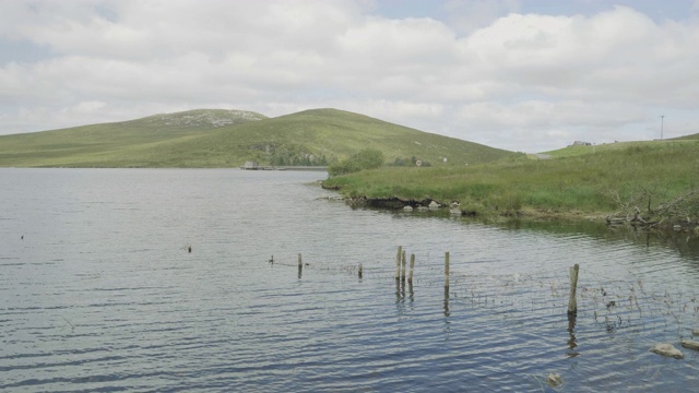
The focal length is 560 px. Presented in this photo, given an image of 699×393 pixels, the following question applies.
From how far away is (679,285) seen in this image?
111 ft

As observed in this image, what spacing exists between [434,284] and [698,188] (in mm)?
39818

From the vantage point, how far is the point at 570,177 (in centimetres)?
7900

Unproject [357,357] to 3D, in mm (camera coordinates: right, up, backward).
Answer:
(329, -6471, -22609)

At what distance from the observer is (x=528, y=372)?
824 inches

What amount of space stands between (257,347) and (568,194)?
59.2 meters

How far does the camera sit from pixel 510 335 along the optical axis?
25.2 metres

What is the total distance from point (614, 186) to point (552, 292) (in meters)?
44.2

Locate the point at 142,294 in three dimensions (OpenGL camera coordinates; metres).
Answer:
(-12.01, -5.67, -32.66)

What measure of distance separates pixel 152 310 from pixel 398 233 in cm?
3319

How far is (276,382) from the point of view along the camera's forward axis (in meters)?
20.1

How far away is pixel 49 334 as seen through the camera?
82.6ft

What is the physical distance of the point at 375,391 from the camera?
19.3 metres

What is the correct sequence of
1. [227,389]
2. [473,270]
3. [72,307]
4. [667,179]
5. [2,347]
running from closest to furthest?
[227,389] → [2,347] → [72,307] → [473,270] → [667,179]

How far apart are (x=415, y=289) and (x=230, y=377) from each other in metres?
15.7

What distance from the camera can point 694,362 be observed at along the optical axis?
21578 mm

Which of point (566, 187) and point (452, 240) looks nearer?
point (452, 240)

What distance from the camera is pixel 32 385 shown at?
19.7 meters

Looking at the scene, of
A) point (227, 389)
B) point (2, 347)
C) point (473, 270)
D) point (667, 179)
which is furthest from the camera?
point (667, 179)

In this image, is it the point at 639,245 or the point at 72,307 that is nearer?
the point at 72,307

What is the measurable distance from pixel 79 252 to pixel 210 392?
106 ft

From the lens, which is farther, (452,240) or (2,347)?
(452,240)

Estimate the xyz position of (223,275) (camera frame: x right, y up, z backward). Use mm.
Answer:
(-8537, -5359, -38094)
